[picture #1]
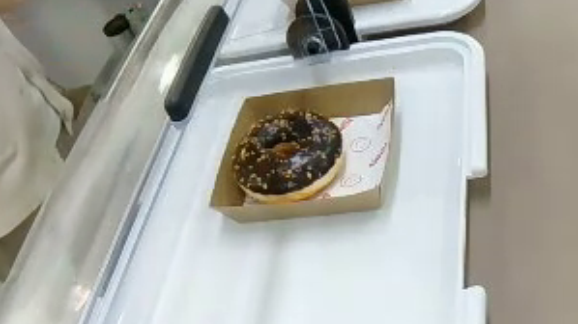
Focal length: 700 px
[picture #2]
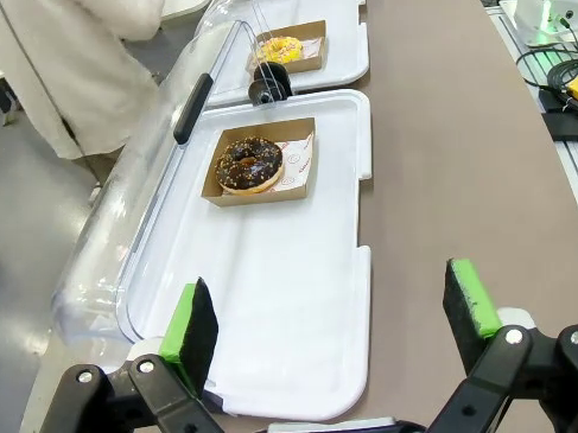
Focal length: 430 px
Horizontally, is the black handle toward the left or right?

left

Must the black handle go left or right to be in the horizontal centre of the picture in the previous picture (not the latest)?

right

